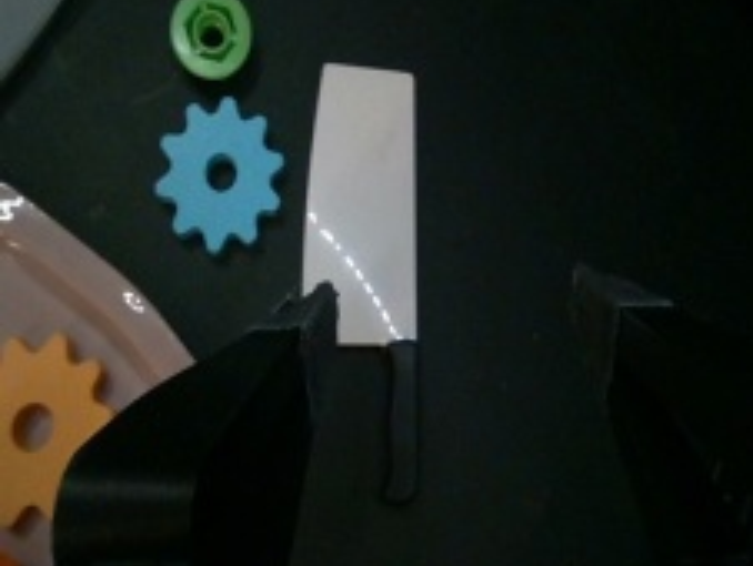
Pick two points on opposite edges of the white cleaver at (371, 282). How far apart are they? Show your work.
True span ≈ 5.3 cm
Opposite edges: (304, 282), (414, 282)
Span in pixels = 414 − 304 = 110 px
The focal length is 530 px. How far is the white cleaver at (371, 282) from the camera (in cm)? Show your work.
Depth = focal length × true span ÷ span in pixels = 530 × 5.3 ÷ 110 = 25.5 cm
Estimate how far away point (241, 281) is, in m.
0.242
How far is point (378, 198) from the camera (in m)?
0.263
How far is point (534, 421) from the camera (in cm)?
26.6
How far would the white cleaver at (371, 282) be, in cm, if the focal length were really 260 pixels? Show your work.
Depth = focal length × true span ÷ span in pixels = 260 × 5.3 ÷ 110 = 12.5 cm
